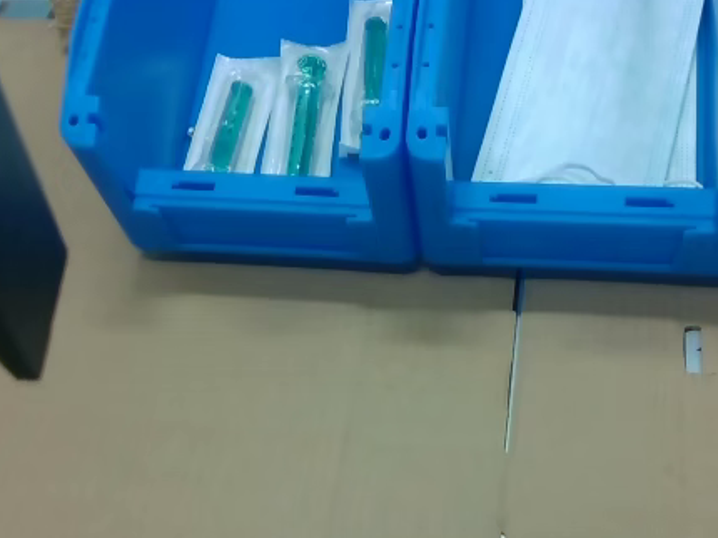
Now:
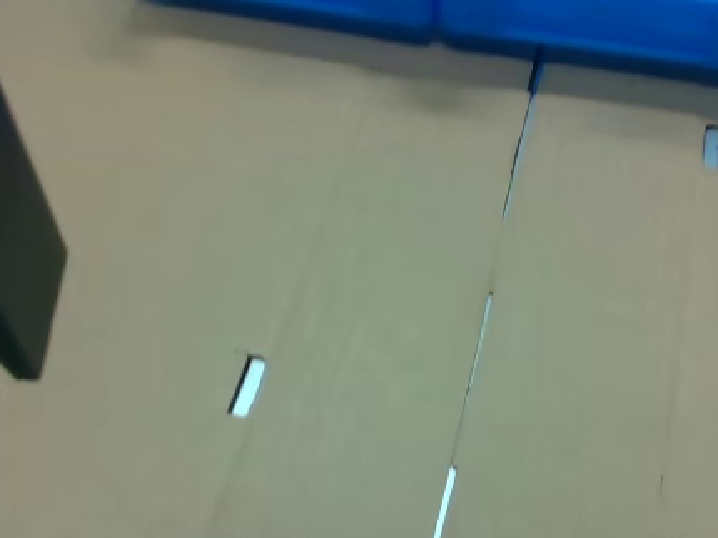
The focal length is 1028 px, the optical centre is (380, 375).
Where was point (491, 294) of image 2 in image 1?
[505, 532]
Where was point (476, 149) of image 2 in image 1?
[472, 378]
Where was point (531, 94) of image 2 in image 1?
[517, 314]
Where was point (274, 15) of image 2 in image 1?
[267, 262]
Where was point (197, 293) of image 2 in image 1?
out of view
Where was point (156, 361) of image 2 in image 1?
out of view
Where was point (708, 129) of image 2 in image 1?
[687, 331]
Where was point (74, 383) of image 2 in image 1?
out of view
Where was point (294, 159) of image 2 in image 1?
[303, 409]
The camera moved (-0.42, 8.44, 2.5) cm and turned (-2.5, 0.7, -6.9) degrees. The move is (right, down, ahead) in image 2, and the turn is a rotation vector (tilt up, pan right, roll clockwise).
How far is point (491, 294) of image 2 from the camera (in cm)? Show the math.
Same point in image 1: (505, 532)
Lens distortion: small
Without the rotation = (505, 532) rotated by (2.5, -0.7, 6.9) degrees = (475, 499)
Disparity in y = 499 − 294 = 205 px
Pixels from centre = 499 − 375 = 124 px
Depth = (focal length × move down − pixels from centre × move ahead) / disparity = (1028 × 8.44 − 124 × 2.5) / 205 = (8676.32 − 310) / 205 = 8366.32 / 205 = 40.8 cm
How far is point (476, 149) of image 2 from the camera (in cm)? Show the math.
Same point in image 1: (472, 378)
Lens distortion: small
Without the rotation = (472, 378) rotated by (2.5, -0.7, 6.9) degrees = (461, 344)
Disparity in y = 344 − 149 = 195 px
Pixels from centre = 344 − 375 = -31 px
Depth = (focal length × move down − pixels from centre × move ahead) / disparity = (1028 × 8.44 − (-31) × 2.5) / 195 = (8676.32 − (-77.5)) / 195 = 8753.82 / 195 = 44.9 cm
